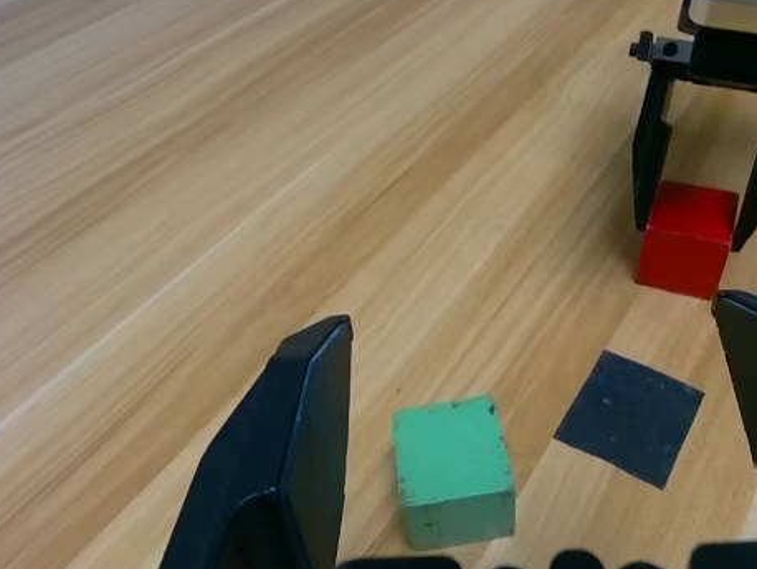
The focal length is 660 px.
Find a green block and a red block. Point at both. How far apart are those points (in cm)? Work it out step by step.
Green block: at (452, 457), depth: about 23.8 cm
Red block: at (688, 242), depth: about 31.1 cm
Difference across the image: about 14.1 cm
Depth difference = 31.1 - 23.8 = 7.3 cm
Total distance = sqrt(difference across the image^2 + depth difference^2) = sqrt(14.1^2 + 7.3^2) = 15.9 cm
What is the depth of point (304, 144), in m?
0.424
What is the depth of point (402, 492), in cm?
23.0
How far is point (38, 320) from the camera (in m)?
0.327
